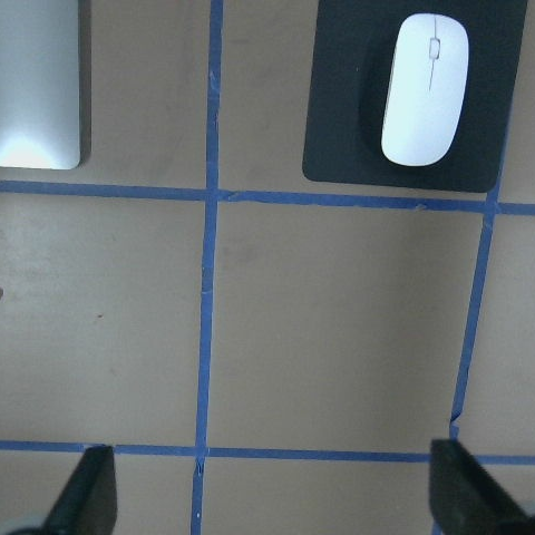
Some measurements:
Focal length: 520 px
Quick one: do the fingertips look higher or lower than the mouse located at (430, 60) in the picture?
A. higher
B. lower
B
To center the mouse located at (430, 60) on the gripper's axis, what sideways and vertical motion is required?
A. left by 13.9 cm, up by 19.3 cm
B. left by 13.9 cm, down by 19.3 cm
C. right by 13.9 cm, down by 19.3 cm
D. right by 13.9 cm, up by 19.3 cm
D
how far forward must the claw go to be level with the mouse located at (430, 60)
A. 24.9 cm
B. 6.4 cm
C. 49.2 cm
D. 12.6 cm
A
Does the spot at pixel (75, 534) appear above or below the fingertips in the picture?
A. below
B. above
A
